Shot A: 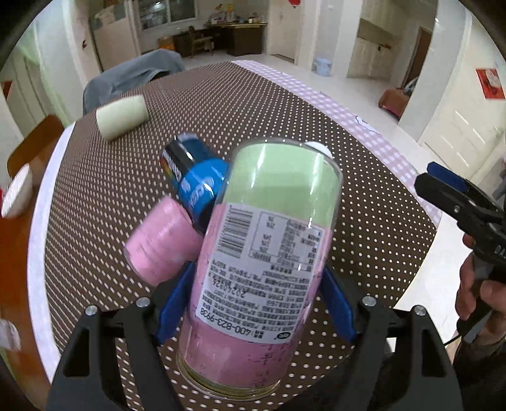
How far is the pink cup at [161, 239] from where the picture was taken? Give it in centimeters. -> 13.3 centimeters
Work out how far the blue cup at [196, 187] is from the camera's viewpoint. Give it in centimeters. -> 16.3 centimeters
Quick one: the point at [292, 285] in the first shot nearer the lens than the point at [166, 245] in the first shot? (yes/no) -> yes
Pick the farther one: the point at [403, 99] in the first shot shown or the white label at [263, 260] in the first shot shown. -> the point at [403, 99] in the first shot shown
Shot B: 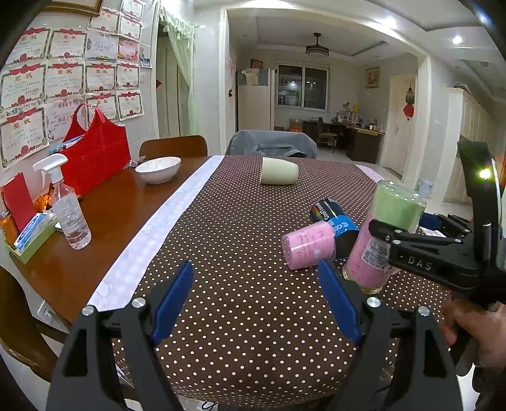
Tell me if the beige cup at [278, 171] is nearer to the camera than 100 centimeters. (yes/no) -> yes
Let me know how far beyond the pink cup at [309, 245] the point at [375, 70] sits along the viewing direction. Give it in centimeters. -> 267.9 centimeters
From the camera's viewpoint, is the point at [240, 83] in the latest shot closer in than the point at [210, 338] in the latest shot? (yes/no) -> no
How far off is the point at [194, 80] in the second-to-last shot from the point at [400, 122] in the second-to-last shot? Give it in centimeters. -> 239.1 centimeters
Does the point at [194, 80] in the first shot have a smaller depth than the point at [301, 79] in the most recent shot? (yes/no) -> yes
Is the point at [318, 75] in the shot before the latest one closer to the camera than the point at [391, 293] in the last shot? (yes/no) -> no
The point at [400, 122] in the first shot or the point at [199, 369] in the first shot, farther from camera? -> the point at [400, 122] in the first shot
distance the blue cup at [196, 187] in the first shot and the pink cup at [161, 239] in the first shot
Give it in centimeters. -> 5.5 centimeters
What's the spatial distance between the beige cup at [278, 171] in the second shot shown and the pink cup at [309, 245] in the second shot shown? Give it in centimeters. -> 30.9 centimeters
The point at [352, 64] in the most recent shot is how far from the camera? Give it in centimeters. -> 349.4 centimeters
